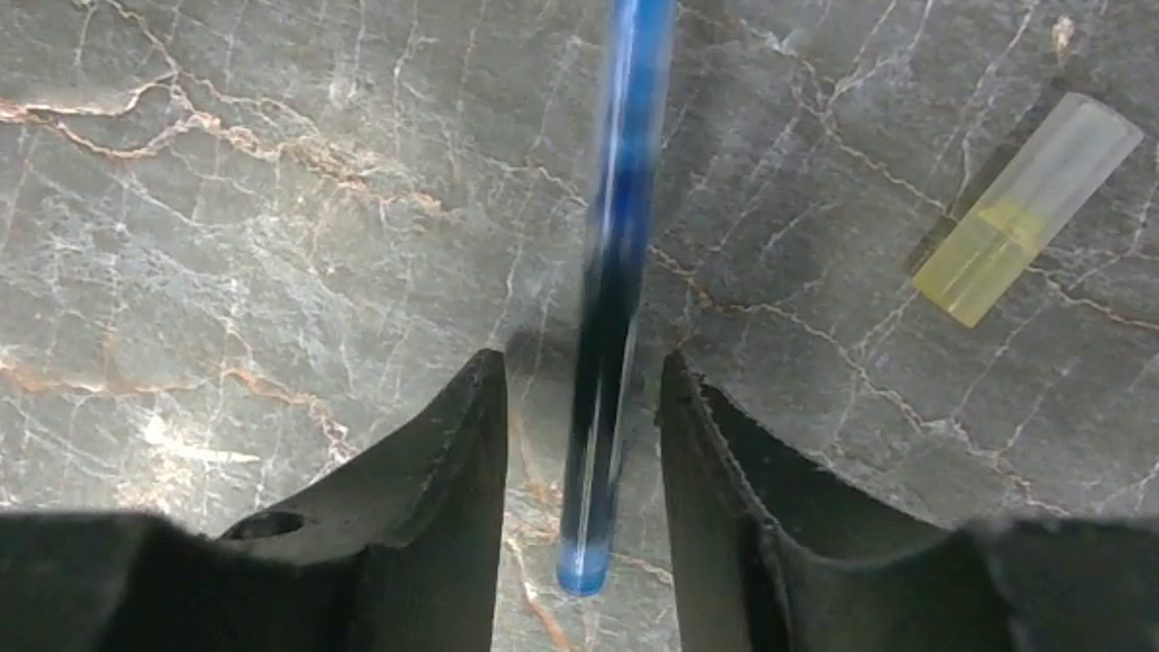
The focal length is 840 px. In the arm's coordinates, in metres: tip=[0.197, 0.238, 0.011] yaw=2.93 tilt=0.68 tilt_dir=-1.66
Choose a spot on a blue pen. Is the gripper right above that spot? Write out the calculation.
Blue pen: at (625, 154)
Where the gripper would land: (585, 365)
Error right in the picture ~ 0.007 m
Error up in the picture ~ 0.037 m
Picture right, in the arm's axes = (cos(yaw), sin(yaw)) = (cos(2.93), sin(2.93)) = (-0.978, 0.210)
Picture up, in the arm's axes = (-sin(yaw), cos(yaw)) = (-0.210, -0.978)
Move = error right * picture right + error up * picture up = 0.007 * (-0.978, 0.210) + 0.037 * (-0.210, -0.978) = (-0.015, -0.035) m
Goal = tip + move = (0.197, 0.238) + (-0.015, -0.035) = (0.182, 0.203) m
Length of the move = sqrt((-0.015)**2 + (-0.035)**2) = 0.038 m
Lined up (within 0.02 m)? 0.038 >= 0.02, so no
